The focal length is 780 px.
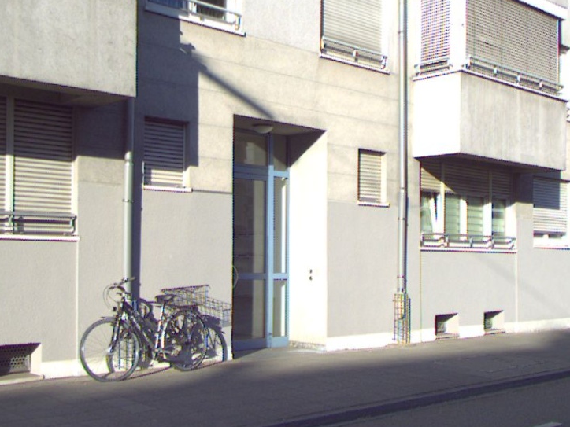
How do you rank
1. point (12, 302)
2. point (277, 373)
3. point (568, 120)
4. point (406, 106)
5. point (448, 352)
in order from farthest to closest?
point (568, 120)
point (406, 106)
point (448, 352)
point (277, 373)
point (12, 302)

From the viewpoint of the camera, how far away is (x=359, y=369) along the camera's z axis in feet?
31.5

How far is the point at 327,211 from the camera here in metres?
11.6

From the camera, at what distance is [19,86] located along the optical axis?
27.0 feet

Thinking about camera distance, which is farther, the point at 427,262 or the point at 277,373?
the point at 427,262

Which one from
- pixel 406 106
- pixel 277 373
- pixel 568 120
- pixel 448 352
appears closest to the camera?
pixel 277 373

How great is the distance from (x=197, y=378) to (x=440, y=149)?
6.16 m

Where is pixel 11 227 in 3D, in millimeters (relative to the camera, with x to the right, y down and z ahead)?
(-2956, 149, 8191)

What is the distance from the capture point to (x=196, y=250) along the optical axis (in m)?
9.82

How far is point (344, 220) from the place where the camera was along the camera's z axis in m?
11.8

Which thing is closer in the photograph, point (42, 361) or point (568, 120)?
point (42, 361)

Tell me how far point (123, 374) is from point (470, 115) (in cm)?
714

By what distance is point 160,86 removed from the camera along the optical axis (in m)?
9.53

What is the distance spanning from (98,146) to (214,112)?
71.2 inches

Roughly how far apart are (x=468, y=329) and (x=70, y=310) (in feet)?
26.1

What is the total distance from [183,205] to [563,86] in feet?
27.9

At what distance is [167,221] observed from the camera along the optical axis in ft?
31.3

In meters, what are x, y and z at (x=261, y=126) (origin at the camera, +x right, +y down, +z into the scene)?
(-0.35, -1.18, 11.23)

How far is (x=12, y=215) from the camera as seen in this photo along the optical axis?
817 centimetres

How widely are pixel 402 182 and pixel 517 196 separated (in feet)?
12.3

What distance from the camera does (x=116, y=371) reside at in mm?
8658

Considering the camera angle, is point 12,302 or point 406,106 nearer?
point 12,302

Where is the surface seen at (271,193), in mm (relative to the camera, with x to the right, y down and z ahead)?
(-230, -279, 11888)
